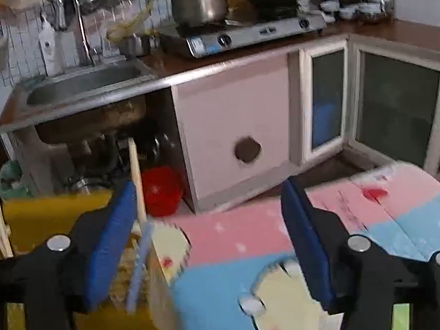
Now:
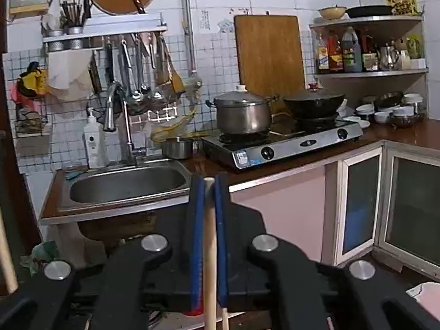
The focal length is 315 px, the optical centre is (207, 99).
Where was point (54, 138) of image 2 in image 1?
[11, 52]
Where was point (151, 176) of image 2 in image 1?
[109, 74]
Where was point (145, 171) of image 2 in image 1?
[102, 70]
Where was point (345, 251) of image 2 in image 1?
[313, 147]
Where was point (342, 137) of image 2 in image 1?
[304, 28]
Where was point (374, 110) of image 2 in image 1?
[339, 7]
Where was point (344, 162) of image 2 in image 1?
[307, 53]
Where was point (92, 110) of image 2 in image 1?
[45, 15]
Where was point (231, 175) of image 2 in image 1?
[188, 64]
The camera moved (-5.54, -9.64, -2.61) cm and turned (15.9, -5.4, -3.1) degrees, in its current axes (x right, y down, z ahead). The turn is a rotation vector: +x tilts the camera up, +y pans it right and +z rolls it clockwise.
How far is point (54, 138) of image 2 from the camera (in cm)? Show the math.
Same point in image 1: (11, 52)
Lens distortion: too large to triangulate
Depth ≈ 138.4 cm
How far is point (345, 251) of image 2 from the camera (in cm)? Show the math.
Same point in image 1: (313, 147)
Lens distortion: too large to triangulate
Depth ≈ 136.2 cm
